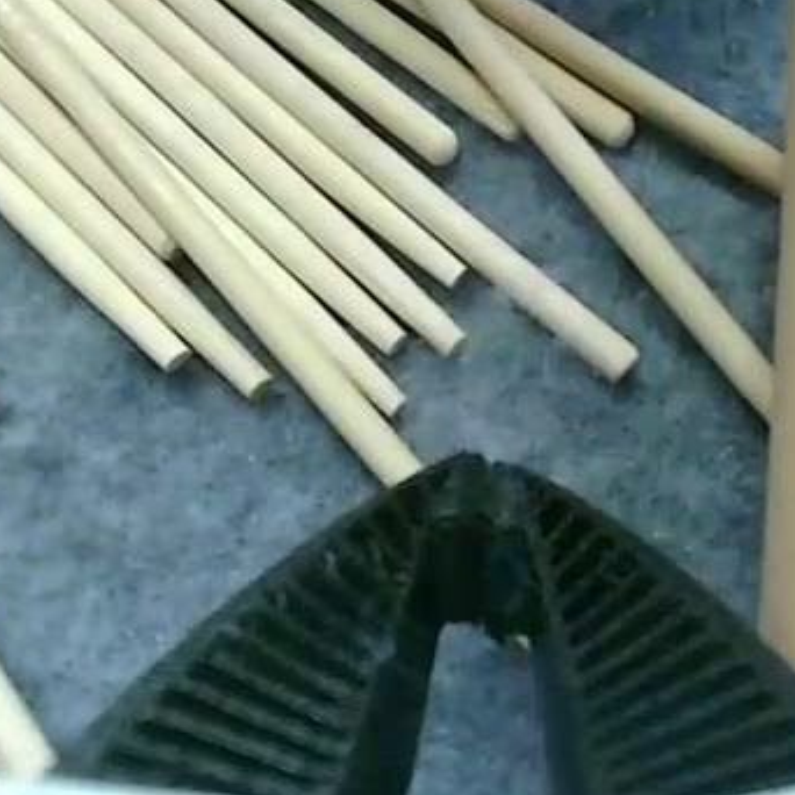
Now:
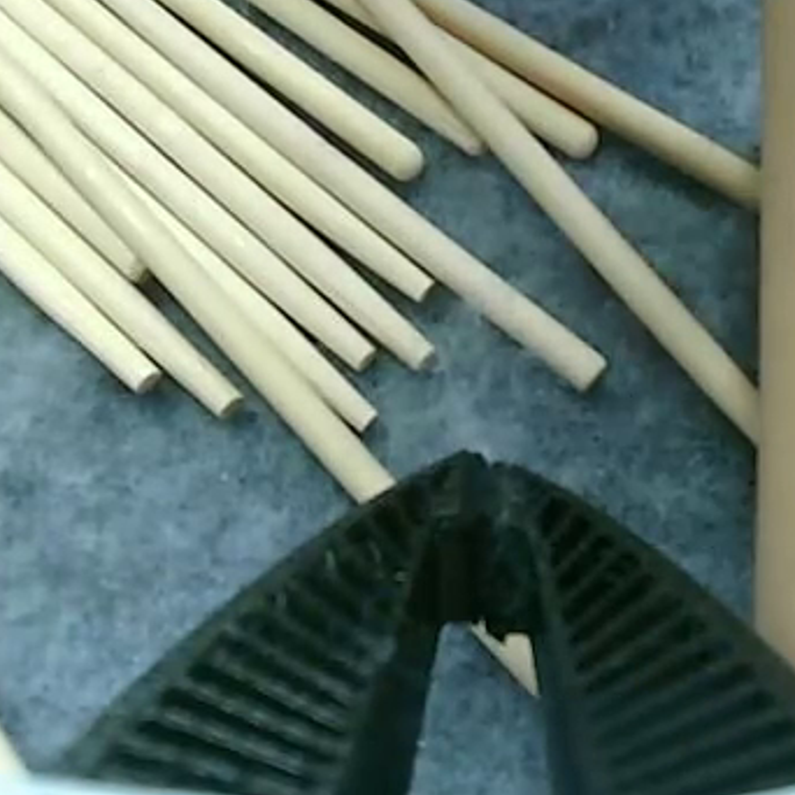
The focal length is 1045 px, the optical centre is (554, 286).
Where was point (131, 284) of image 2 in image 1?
[162, 263]
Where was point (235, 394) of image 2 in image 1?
[265, 375]
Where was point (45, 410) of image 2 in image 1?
[73, 386]
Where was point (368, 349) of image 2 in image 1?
[399, 334]
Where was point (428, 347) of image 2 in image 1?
[459, 333]
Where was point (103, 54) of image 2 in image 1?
[138, 30]
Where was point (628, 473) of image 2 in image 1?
[659, 465]
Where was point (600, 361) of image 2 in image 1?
[632, 352]
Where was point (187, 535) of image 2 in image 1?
[213, 516]
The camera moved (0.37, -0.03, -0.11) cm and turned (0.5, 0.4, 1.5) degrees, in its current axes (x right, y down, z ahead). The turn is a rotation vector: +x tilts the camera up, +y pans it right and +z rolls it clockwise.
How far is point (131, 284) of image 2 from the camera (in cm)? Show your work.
Same point in image 1: (162, 263)
Lens distortion: small
Corrected for the turn = (162, 263) rotated by (-0.5, -0.4, -1.5) degrees = (153, 282)
Shift in x = 153 - 131 = 22 px
Pixels from centre = 153 - 554 = -401 px
Depth = (focal length * move right - pixels from centre * move ahead) / shift = (1045 * 0.37 - (-401) * (-0.11)) / 22 = (386.65 - 44.11) / 22 = 342.54 / 22 = 15.6 cm
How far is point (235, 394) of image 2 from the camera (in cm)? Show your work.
Same point in image 1: (265, 375)
Lens distortion: small
Corrected for the turn = (265, 375) rotated by (-0.5, -0.4, -1.5) degrees = (259, 392)
Shift in x = 259 - 235 = 24 px
Pixels from centre = 259 - 554 = -295 px
Depth = (focal length * move right - pixels from centre * move ahead) / shift = (1045 * 0.37 - (-295) * (-0.11)) / 24 = (386.65 - 32.45) / 24 = 354.2 / 24 = 14.8 cm
